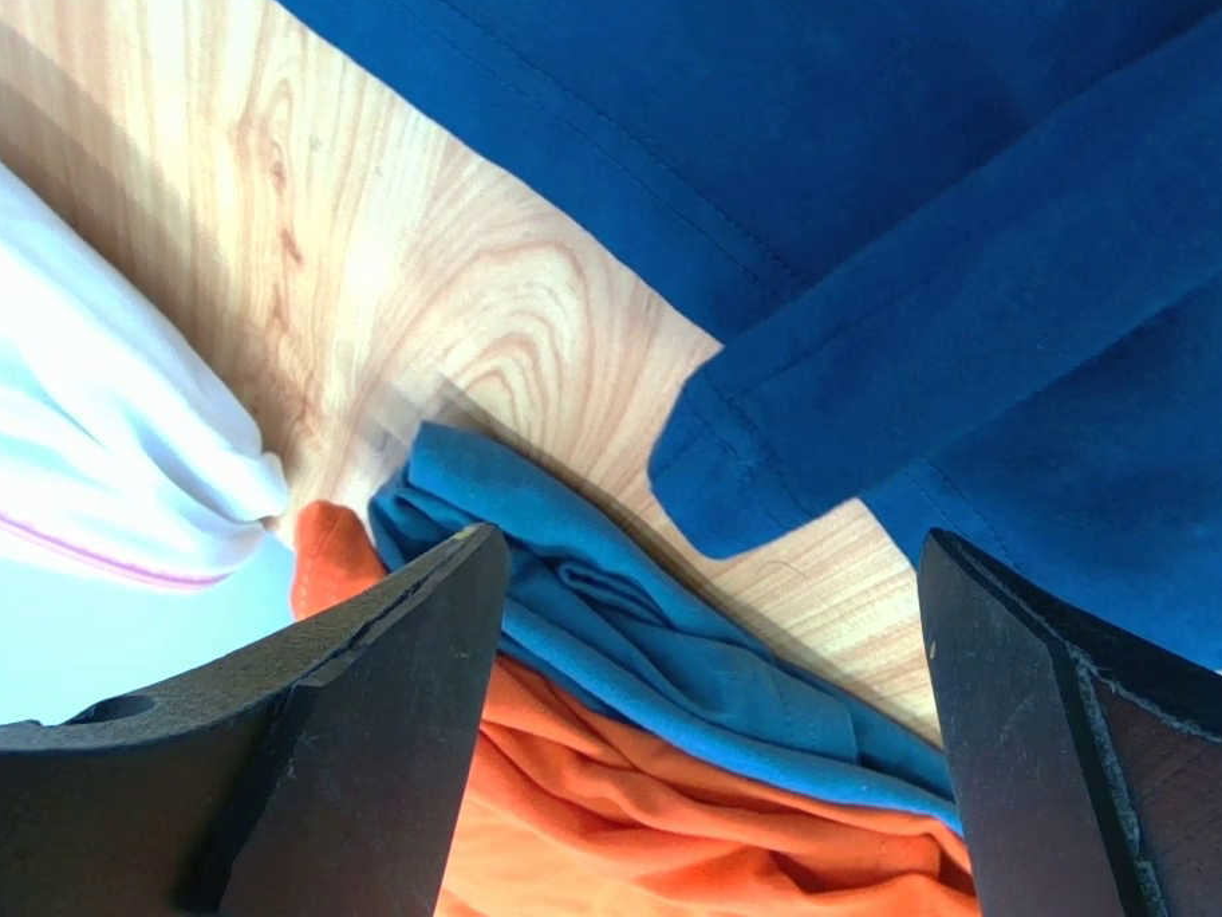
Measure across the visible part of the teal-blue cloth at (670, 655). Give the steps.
True size ≈ 3.6 cm
Edge pixels: (625, 720), (707, 604)
Size in pixels = sqrt((707 - 625)^2 + (720 - 604)^2) = 142 px
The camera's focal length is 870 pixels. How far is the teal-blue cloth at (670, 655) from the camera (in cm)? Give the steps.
Depth = focal length * true size / size in pixels = 870 * 3.6 / 142 = 22.1 cm
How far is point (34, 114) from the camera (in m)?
0.237
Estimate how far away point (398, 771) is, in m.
0.098
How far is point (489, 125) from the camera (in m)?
0.164
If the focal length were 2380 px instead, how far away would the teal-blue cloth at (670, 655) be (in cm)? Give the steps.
Depth = focal length * true size / size in pixels = 2380 * 3.6 / 142 = 60.3 cm
